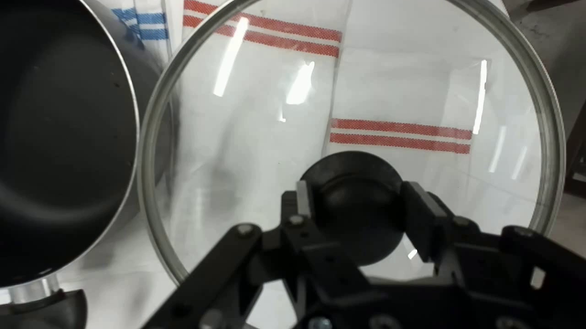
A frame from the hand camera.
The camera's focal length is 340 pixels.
### dist the pot at pixel [55, 137] to point [467, 114], in inches? A rough figure will do. Number only.
16

### Is the distance from the camera to point [189, 292] greater than the distance to the pot at pixel [55, 137]?
no

### depth of point [467, 114]
Give it in inches. A rough figure will do. Number only.
13

### How long would a straight line from point [428, 232] to point [139, 223] be, in inches? A rough figure will do. Number only.
12

### Estimate how far point [189, 292] lies from point [31, 87] in the physical scene. Give it in inches. A rough figure will do. Number only.
13

